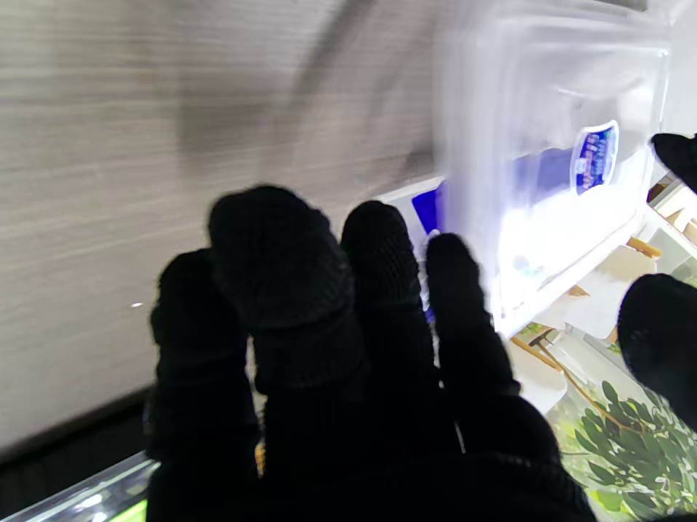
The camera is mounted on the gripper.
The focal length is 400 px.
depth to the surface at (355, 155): 18.5 cm
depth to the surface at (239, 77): 12.6 cm
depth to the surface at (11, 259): 13.7 cm
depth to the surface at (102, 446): 24.5 cm
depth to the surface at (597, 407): 65.9 cm
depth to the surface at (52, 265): 14.7 cm
